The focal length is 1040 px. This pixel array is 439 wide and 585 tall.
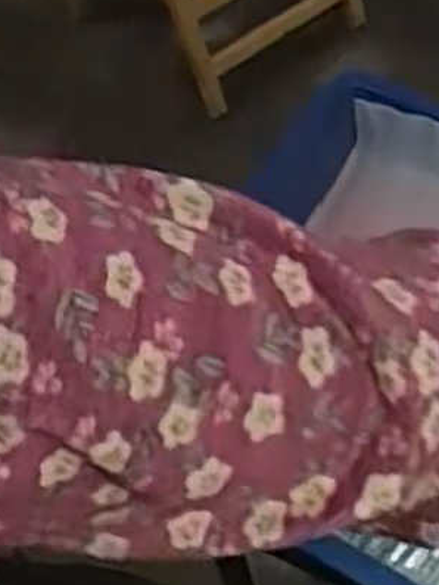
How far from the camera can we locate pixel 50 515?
10.05 inches

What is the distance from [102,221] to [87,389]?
37 millimetres

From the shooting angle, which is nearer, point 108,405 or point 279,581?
point 108,405

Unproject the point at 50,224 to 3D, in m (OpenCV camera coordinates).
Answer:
(-0.035, -0.014, 0.222)

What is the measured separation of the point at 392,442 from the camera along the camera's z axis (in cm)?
24.4

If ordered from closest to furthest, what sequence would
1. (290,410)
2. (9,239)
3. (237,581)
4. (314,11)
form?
(9,239)
(290,410)
(237,581)
(314,11)

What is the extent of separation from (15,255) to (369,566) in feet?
1.081

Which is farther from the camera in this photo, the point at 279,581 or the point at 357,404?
the point at 279,581

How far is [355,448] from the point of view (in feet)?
0.817

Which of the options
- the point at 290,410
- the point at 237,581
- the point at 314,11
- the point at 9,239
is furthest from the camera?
the point at 314,11

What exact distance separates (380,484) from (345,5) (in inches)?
60.89

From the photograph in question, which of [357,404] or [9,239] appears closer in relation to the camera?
[9,239]

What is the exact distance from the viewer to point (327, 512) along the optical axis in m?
0.252

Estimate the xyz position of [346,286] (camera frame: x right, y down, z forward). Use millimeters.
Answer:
(30, -1, 242)

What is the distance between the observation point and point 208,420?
232mm

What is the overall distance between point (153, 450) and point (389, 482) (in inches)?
2.19

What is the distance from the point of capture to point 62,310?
218mm

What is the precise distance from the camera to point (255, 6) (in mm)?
1759

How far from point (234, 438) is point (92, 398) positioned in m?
0.035

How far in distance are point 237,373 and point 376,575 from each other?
0.955 ft

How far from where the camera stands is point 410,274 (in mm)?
255

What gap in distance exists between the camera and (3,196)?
0.220m

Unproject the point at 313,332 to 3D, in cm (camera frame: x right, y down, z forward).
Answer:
(2.2, 0.9, 24.1)
